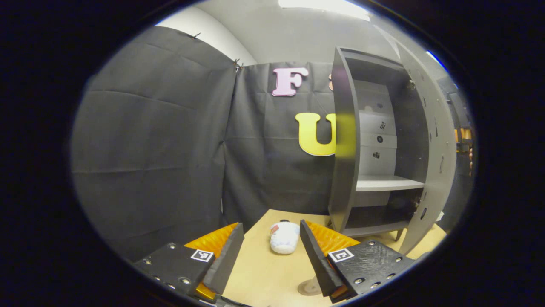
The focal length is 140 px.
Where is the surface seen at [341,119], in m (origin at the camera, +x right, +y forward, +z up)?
(0.293, 0.504, 0.171)

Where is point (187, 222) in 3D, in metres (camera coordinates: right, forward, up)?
(-0.486, 0.589, -0.443)

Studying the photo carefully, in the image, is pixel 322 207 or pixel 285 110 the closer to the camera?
pixel 322 207

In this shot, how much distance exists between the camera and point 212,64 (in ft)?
2.352

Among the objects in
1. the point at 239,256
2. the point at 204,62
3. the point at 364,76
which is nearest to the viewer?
the point at 239,256

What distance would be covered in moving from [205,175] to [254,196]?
373 millimetres

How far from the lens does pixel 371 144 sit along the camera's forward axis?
556mm

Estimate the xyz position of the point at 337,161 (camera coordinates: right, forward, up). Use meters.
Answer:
(0.305, 0.584, -0.032)

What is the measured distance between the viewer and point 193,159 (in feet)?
2.225

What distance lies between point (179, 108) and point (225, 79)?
52.5cm

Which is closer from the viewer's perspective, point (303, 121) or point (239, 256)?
point (239, 256)

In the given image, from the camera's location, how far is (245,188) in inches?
35.79

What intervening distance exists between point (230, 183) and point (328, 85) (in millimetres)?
1079

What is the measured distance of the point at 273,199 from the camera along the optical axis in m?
0.860

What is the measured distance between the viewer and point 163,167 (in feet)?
1.646

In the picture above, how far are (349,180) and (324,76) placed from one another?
0.928 metres

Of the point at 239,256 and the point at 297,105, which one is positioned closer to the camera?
the point at 239,256

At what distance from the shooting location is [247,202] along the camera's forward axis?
0.905 metres

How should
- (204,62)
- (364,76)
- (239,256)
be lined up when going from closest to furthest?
1. (239,256)
2. (364,76)
3. (204,62)

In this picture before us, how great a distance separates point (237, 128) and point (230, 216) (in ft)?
2.536

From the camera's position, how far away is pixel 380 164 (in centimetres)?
53.9

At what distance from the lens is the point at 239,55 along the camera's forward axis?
1.596 m

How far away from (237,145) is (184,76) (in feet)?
2.086
